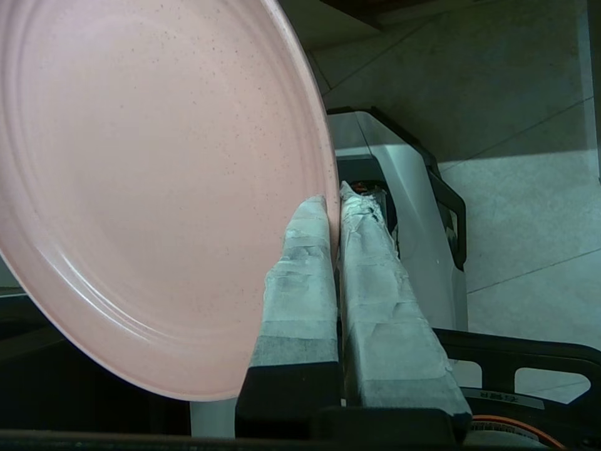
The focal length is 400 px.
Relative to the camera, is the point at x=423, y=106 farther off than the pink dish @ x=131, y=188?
Yep
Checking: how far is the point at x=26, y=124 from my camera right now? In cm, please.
20.3 centimetres
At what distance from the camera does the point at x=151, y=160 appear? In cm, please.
19.1 centimetres
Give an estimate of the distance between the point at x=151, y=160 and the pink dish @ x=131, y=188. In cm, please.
2.2 centimetres
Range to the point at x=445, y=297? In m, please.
0.849 metres
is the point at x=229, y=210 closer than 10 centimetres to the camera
Nope
